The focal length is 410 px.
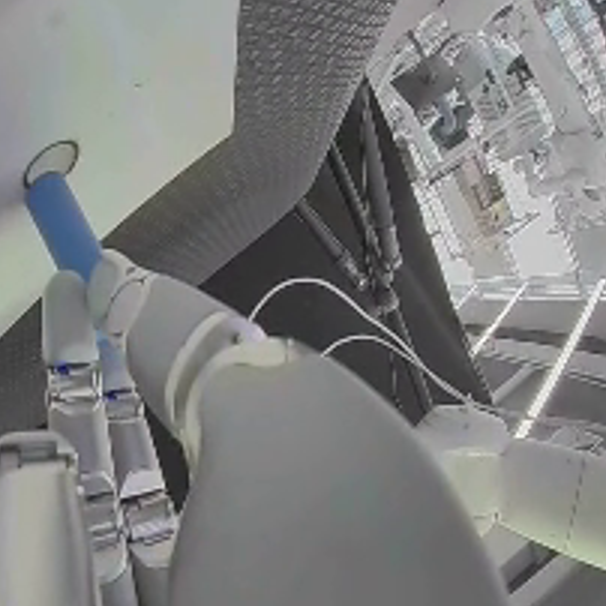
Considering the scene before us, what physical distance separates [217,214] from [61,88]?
0.813 feet

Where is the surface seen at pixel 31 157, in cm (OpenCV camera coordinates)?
(-8.3, -4.2, 11.1)

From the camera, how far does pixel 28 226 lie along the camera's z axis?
13.6 cm

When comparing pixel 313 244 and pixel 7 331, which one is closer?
pixel 7 331

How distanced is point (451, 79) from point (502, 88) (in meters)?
0.40

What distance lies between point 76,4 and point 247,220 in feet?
1.20

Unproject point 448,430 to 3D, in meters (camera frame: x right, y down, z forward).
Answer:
(0.161, 0.104, 0.425)

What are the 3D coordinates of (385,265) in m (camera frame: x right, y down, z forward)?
(0.131, -0.049, 0.655)

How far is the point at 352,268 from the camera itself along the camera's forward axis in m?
0.66

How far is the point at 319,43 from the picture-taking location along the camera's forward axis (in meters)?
0.21

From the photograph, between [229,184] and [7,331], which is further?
[229,184]

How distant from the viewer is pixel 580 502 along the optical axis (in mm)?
358

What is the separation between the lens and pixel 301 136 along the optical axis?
1.095ft

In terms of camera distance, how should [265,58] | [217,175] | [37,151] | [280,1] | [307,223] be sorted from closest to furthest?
[37,151], [280,1], [265,58], [217,175], [307,223]

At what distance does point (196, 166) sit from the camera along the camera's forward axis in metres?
0.23

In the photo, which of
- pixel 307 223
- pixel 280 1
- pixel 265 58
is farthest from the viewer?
pixel 307 223

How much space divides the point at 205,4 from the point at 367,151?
0.51 meters

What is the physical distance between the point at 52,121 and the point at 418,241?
1399mm

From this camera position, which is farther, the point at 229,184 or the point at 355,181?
the point at 355,181

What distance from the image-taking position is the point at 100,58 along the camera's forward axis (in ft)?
0.35

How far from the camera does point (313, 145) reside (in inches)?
14.88

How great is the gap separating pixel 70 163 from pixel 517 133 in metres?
3.26

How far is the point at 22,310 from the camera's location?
0.18 metres
